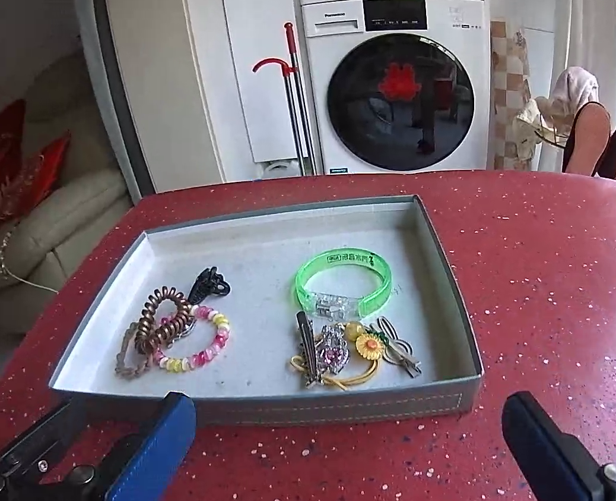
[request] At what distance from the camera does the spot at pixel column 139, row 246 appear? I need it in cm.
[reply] 36.3 cm.
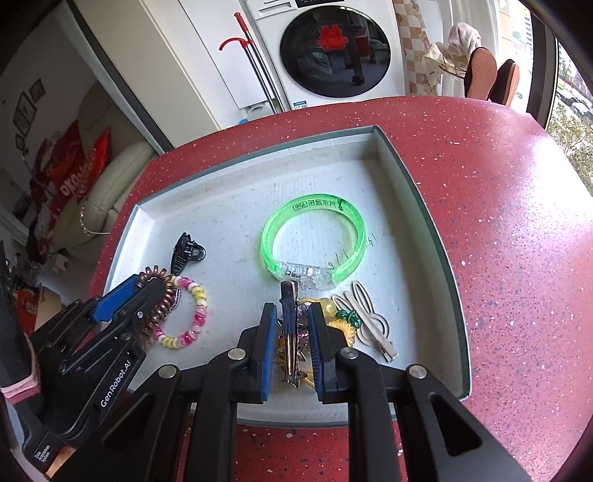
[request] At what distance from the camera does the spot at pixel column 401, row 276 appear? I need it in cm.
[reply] 13.6 cm.
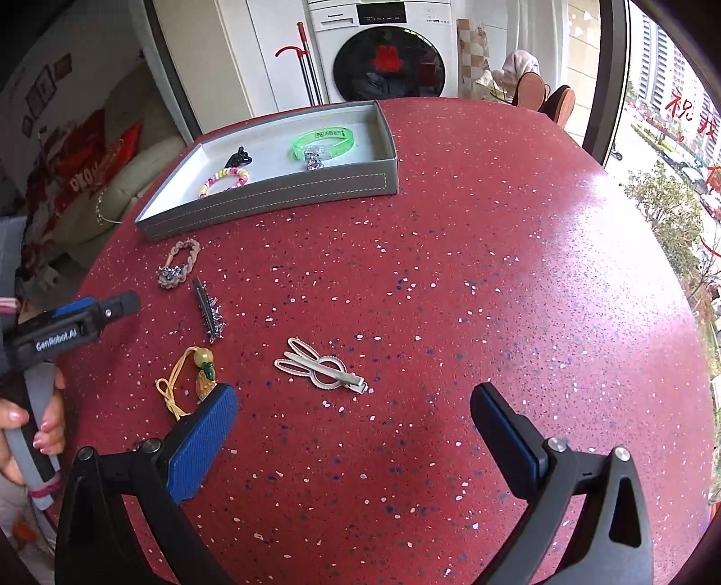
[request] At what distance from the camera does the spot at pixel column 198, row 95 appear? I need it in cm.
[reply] 74.5 cm.
